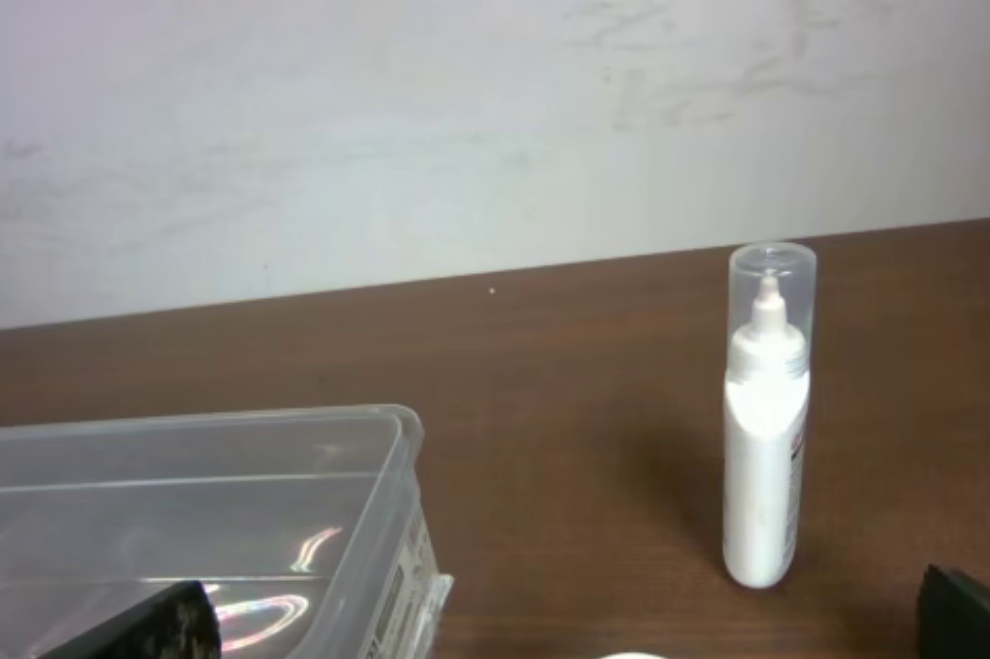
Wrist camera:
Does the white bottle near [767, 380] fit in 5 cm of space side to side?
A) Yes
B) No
A
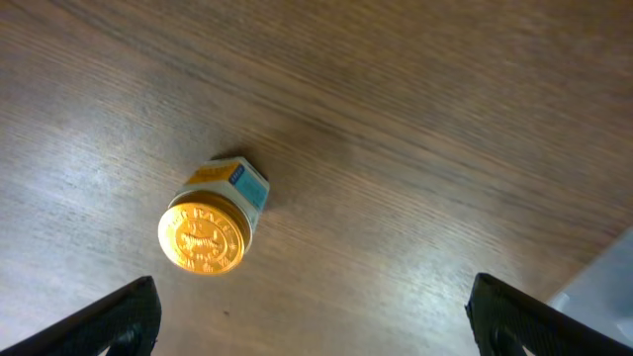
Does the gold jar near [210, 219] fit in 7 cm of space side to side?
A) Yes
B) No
A
